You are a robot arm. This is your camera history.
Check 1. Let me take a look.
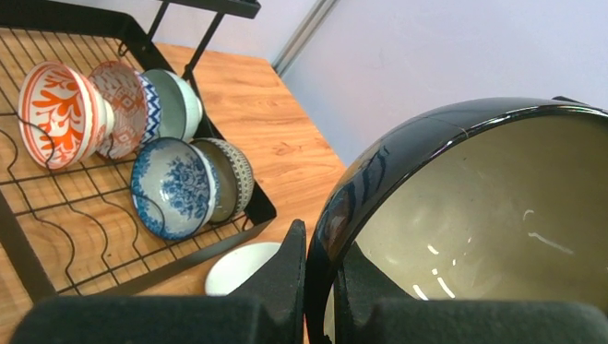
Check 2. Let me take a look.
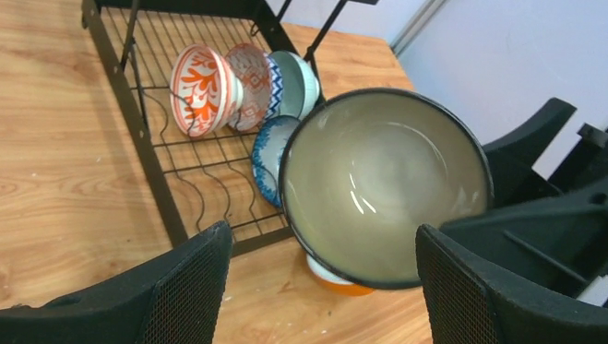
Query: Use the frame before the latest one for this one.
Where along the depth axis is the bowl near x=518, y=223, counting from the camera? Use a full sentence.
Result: The bowl near x=518, y=223 is at a depth of 144 mm.
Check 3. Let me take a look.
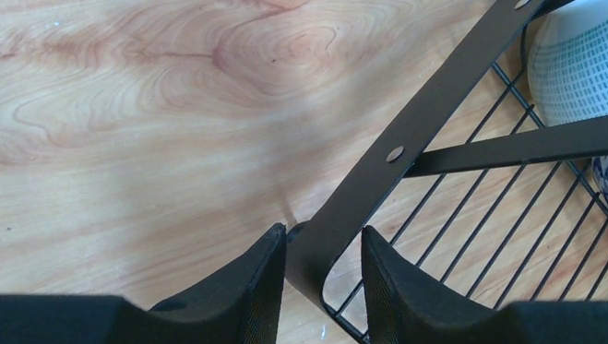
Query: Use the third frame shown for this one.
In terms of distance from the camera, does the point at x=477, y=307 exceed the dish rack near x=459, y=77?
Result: no
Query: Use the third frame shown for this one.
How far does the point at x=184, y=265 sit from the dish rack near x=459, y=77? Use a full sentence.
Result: The distance from the dish rack near x=459, y=77 to the point at x=184, y=265 is 138 mm.
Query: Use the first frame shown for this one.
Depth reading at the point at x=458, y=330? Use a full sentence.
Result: From the lens, the point at x=458, y=330 is about 32 mm away.
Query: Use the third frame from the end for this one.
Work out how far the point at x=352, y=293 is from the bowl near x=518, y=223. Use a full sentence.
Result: The point at x=352, y=293 and the bowl near x=518, y=223 are 94 mm apart.
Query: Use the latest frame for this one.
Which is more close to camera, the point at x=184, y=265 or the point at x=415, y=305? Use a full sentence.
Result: Of the point at x=184, y=265 and the point at x=415, y=305, nearest the camera position is the point at x=415, y=305.
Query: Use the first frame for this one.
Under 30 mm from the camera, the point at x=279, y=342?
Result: no
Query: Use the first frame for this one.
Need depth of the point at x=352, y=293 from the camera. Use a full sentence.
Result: The point at x=352, y=293 is at a depth of 81 mm.
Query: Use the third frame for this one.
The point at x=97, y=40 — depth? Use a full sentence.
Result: The point at x=97, y=40 appears at a camera distance of 168 mm.
